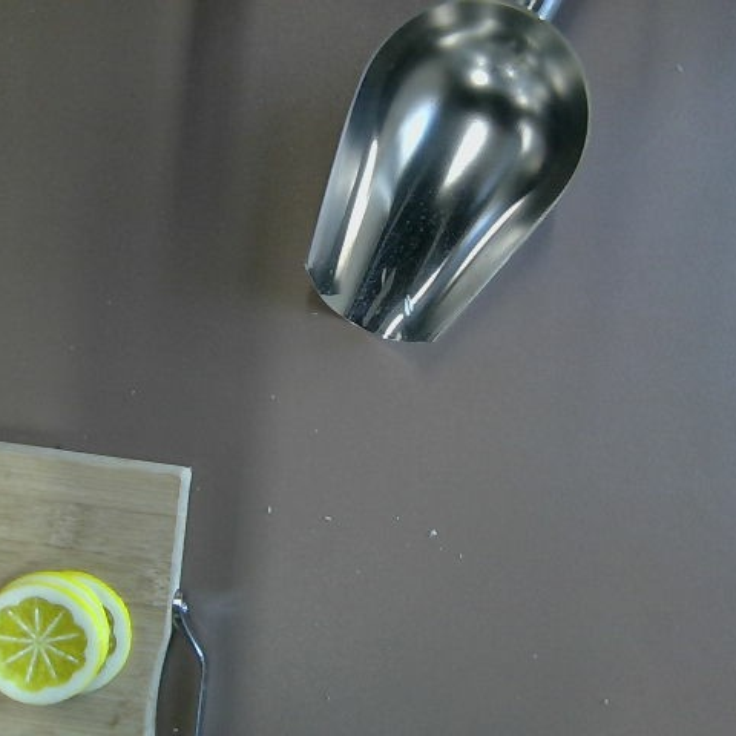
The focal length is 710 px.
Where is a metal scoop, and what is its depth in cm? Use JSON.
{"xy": [454, 161], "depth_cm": 31.1}
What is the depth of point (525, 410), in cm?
34.2
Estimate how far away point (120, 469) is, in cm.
33.1
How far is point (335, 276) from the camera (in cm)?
32.2
